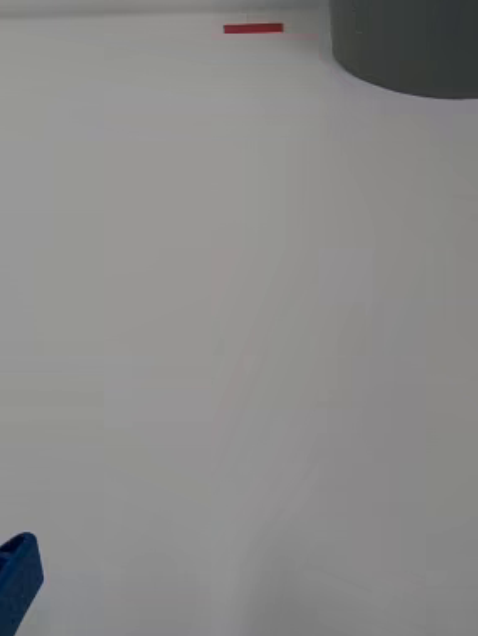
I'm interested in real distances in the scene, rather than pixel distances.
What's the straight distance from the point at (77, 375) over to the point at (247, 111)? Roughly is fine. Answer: roughly 9 inches
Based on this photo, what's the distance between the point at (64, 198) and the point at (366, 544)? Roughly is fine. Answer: roughly 9 inches
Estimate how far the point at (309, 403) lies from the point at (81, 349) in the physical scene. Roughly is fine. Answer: roughly 4 inches
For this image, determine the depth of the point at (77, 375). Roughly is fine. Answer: roughly 10 inches
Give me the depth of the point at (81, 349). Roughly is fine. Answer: roughly 10 inches
